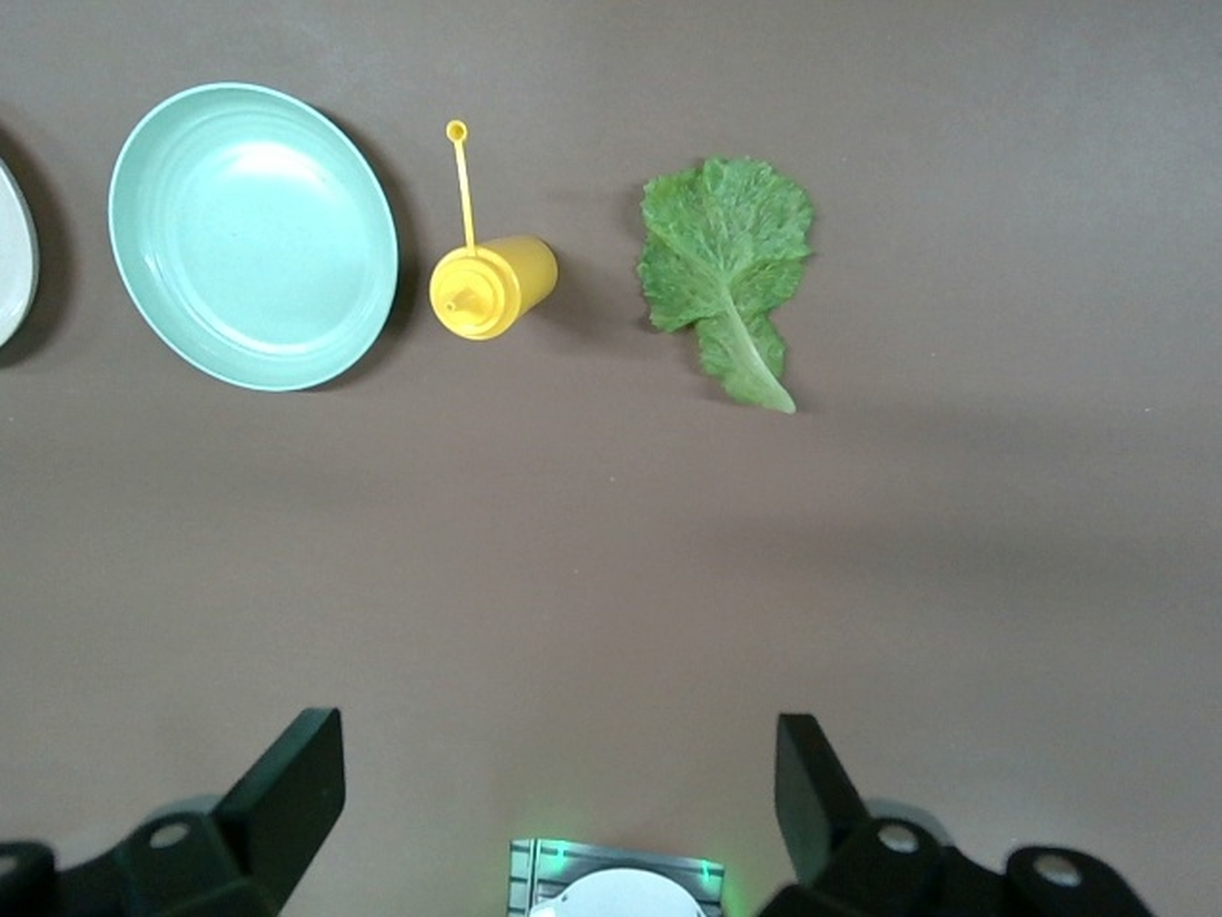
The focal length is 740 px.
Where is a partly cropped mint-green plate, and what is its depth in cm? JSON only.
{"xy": [252, 228], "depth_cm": 50.9}
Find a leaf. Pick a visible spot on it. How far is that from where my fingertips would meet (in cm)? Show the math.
Where the fingertips would meet: pixel (567, 730), depth ≈ 16.4 cm
Leaf: pixel (728, 220), depth ≈ 47.8 cm
Ahead = object depth − fingertip depth = 47.8 − 16.4 = 31.4 cm
Right of the fingertips ≈ 8.3 cm
Down from the fingertips ≈ -21.6 cm
Distance = √(ahead² + right² + down²) = √(31.4² + 8.3² + (-21.6)²) = 39.0 cm
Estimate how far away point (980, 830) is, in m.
0.636
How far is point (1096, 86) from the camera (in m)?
0.451
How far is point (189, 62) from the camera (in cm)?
48.2
